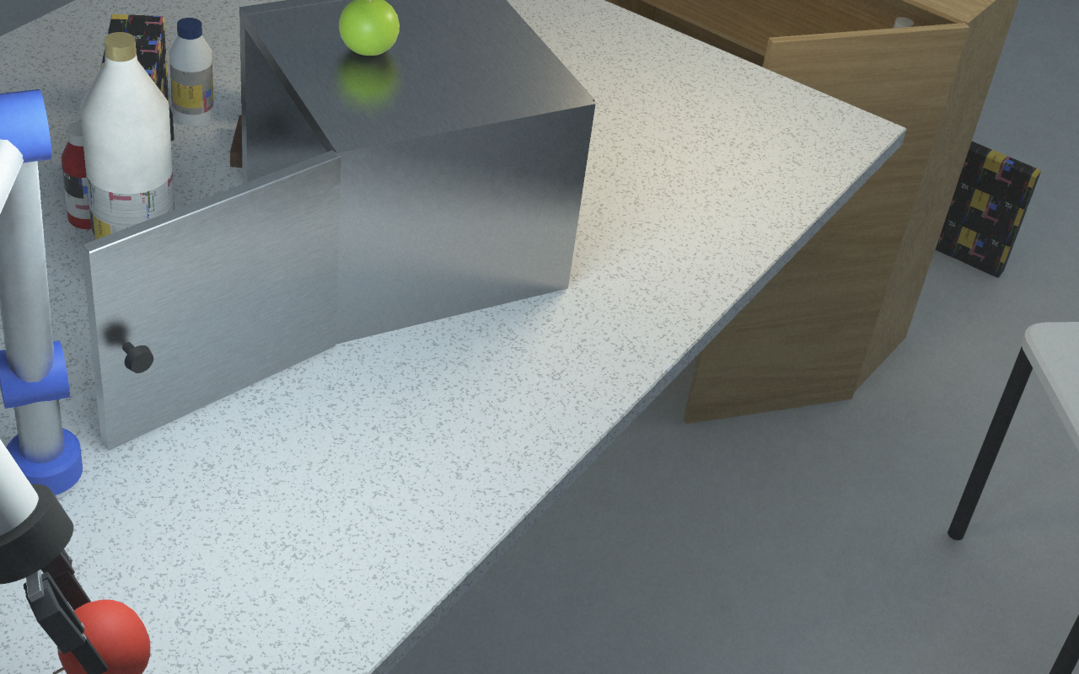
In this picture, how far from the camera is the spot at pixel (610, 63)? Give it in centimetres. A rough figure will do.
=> 226 cm.
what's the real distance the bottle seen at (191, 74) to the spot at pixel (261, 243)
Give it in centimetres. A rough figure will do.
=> 50 cm.
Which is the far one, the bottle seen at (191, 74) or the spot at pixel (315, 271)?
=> The bottle seen at (191, 74).
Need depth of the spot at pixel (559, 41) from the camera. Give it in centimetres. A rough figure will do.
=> 229 cm.
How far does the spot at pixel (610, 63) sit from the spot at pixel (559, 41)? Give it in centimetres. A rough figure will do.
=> 9 cm.
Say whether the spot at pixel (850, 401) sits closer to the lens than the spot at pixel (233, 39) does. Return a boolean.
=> False
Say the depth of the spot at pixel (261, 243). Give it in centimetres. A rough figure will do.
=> 158 cm.
